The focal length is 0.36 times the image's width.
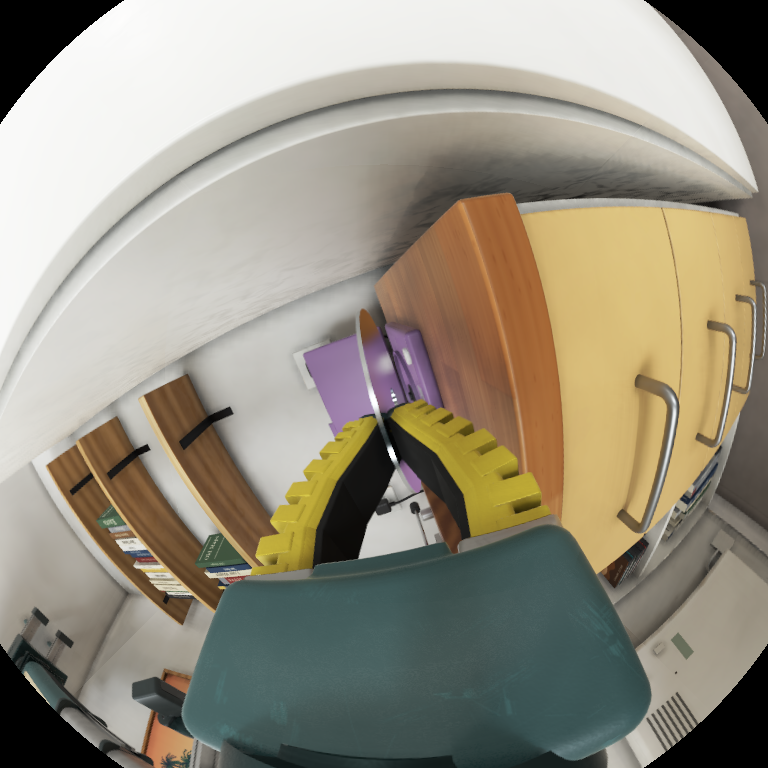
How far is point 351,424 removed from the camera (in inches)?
5.13

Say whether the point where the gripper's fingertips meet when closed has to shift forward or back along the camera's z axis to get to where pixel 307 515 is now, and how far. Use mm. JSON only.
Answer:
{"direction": "back", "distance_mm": 58}

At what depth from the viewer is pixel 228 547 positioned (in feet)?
1.84

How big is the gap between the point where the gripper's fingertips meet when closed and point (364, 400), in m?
0.34

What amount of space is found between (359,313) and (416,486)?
103 millimetres

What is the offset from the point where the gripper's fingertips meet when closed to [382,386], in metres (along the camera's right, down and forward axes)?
(-0.005, -0.025, 0.008)

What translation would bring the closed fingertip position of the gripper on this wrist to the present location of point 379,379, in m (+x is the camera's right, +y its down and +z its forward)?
(-0.007, -0.028, 0.005)

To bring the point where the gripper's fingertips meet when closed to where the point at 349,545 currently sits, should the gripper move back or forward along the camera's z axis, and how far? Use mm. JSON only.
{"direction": "back", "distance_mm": 52}

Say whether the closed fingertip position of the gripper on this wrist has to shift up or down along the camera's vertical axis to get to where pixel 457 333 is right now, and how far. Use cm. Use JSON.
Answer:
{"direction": "up", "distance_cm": 5.7}

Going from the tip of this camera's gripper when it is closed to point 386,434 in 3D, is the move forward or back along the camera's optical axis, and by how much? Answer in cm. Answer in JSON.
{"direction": "back", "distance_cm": 2.0}

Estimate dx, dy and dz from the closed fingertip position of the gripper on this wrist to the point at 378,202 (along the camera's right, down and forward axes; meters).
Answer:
(-0.008, -0.141, 0.013)

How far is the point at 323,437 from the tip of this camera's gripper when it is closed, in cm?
49.7

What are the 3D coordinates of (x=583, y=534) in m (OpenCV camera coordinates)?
(0.175, 0.132, 0.176)

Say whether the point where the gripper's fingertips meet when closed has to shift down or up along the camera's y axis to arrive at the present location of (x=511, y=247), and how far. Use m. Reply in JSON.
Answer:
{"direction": "up", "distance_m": 0.084}

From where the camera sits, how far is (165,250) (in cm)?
8.8

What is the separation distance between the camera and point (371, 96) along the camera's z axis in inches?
2.37

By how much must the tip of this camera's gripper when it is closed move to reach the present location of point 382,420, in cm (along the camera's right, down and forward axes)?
(-0.5, -1.0, -2.0)

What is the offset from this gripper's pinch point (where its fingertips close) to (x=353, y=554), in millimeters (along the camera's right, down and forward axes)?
(-15, 35, -52)

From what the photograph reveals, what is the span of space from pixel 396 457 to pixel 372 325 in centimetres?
9.5

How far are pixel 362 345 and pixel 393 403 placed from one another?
0.05 m
